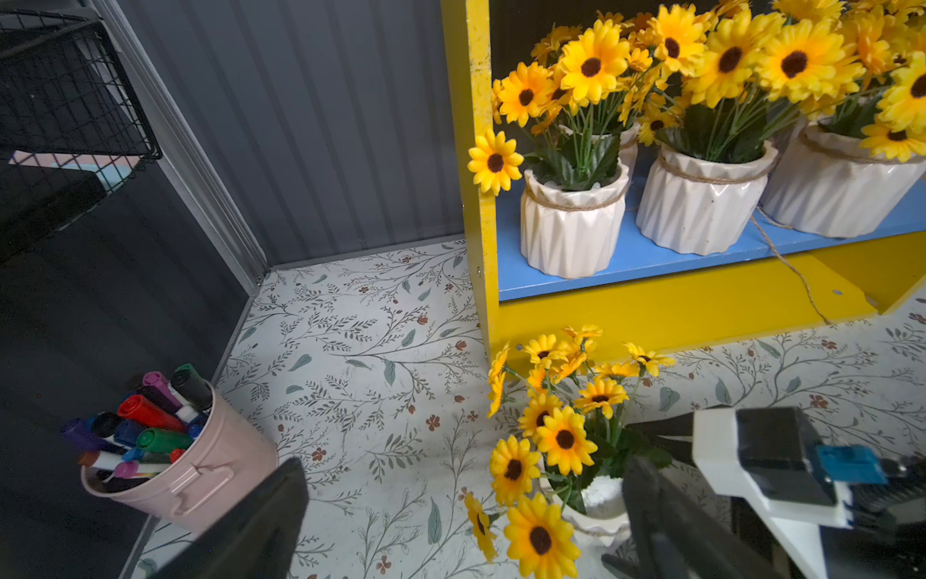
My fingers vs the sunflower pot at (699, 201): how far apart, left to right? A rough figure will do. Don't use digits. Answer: eight inches right
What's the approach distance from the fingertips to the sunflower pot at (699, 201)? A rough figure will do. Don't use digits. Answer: eight inches
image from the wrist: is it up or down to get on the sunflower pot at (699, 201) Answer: up
